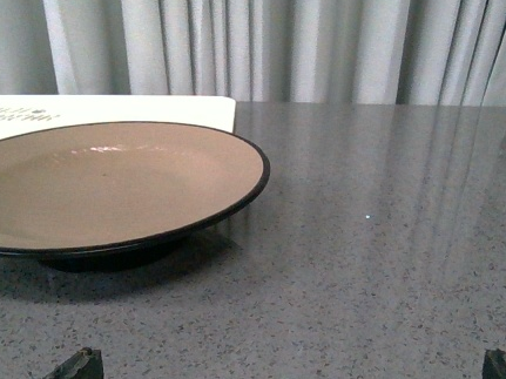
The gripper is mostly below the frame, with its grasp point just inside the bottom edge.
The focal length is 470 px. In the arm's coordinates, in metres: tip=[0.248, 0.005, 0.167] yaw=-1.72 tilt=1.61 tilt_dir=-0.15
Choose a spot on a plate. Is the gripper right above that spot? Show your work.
Plate: at (99, 188)
Where the gripper would land: below the picture
Offset right in the picture ≈ -0.121 m
Offset up in the picture ≈ 0.259 m
Picture right, in the arm's axes = (cos(yaw), sin(yaw)) = (cos(-1.72), sin(-1.72)) = (-0.149, -0.989)
Picture up, in the arm's axes = (-sin(yaw), cos(yaw)) = (0.989, -0.149)
Move = offset right × picture right + offset up × picture up = -0.121 × (-0.149, -0.989) + 0.259 × (0.989, -0.149) = (0.274, 0.081) m
Target = tip + move = (0.248, 0.005) + (0.274, 0.081) = (0.522, 0.086) m
Length of the move = √(0.274² + 0.081²) = 0.286 m
Lined up (within 0.02 m)? 0.286 ≥ 0.02, so no
